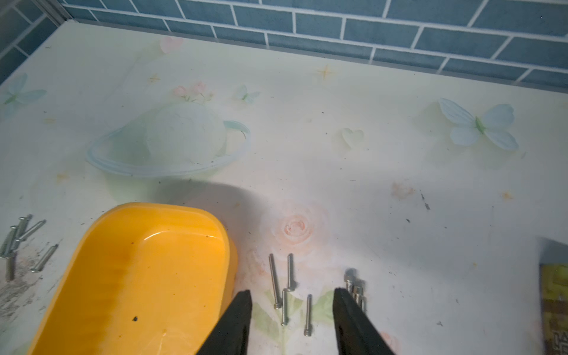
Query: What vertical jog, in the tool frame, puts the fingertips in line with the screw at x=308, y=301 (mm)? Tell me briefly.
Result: Offset is 130 millimeters down.
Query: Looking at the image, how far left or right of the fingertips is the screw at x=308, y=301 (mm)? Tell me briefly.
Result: Maybe 24 millimeters to the right.
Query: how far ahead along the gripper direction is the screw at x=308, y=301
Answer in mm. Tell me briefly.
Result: The screw at x=308, y=301 is 89 millimeters ahead.
